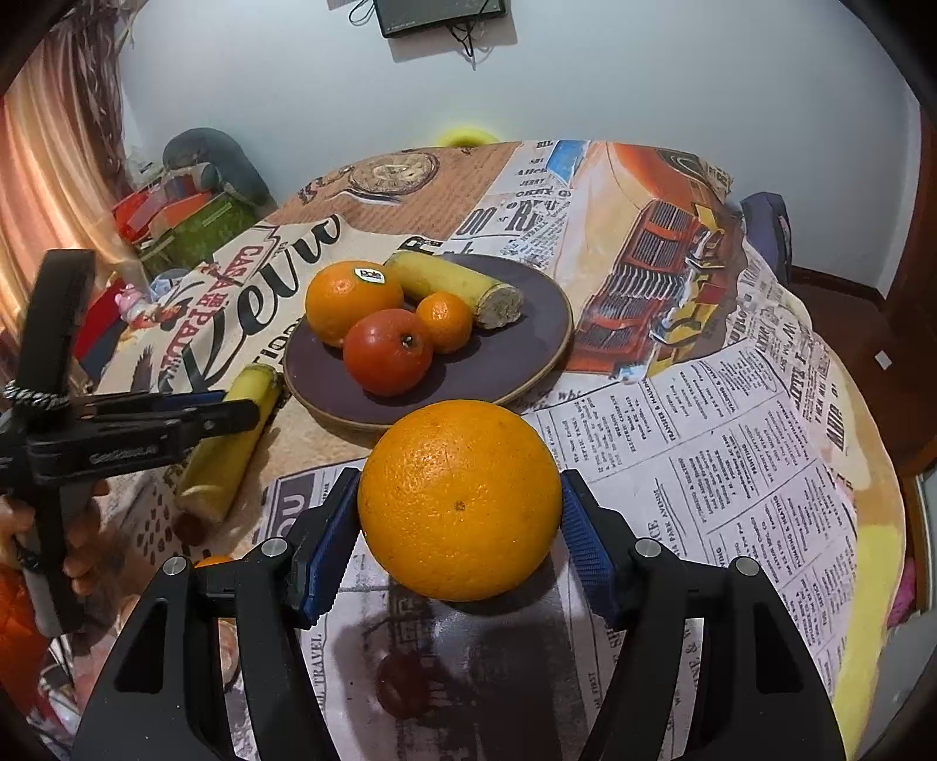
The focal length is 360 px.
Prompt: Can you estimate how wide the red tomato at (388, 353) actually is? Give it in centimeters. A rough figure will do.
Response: 5 centimeters

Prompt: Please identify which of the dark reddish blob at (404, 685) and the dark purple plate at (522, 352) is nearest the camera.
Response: the dark reddish blob

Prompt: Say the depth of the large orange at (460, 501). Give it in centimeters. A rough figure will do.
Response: 9 centimeters

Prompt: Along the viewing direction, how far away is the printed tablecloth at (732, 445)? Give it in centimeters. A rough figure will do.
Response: 15 centimeters

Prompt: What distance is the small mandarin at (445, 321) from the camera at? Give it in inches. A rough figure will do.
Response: 8 inches

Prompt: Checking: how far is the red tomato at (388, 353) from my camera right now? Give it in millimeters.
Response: 178 millimeters

